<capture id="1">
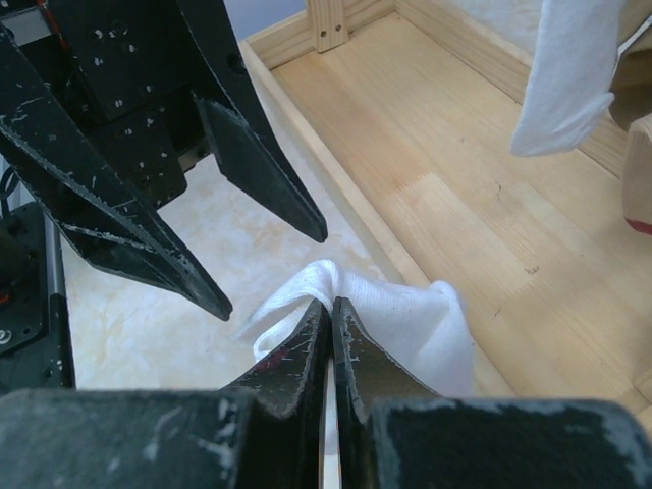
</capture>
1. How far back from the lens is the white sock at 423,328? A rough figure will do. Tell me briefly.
16 cm, roughly.
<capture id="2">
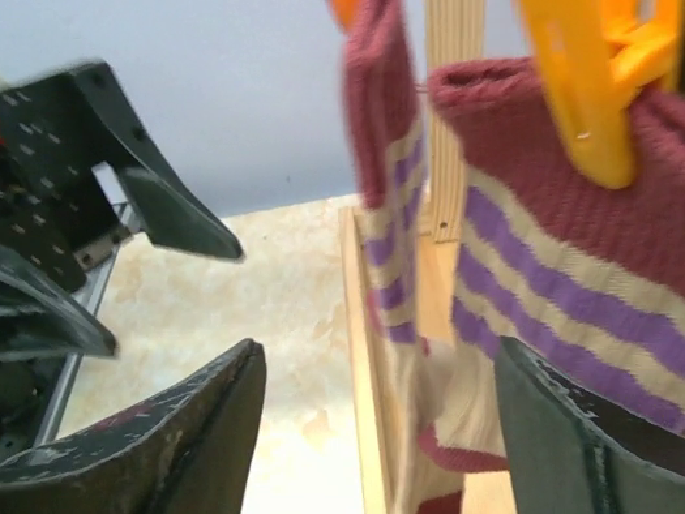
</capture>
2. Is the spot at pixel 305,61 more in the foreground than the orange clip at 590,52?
no
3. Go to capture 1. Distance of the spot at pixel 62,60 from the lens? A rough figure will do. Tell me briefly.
Maybe 17 cm.
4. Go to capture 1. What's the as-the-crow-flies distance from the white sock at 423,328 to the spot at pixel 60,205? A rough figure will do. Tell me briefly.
My estimate is 15 cm.
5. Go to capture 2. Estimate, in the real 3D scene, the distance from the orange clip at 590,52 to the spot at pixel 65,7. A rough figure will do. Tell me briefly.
Somewhere around 67 cm.
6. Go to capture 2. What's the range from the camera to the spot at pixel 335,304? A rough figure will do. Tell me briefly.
It's 59 cm away.
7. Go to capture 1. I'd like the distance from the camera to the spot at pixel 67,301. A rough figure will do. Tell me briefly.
Close to 45 cm.
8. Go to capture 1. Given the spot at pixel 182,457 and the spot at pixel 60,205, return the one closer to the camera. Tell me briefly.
Closer: the spot at pixel 182,457
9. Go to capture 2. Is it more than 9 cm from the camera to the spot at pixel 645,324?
yes
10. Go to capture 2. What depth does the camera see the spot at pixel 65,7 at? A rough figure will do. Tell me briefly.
About 63 cm.
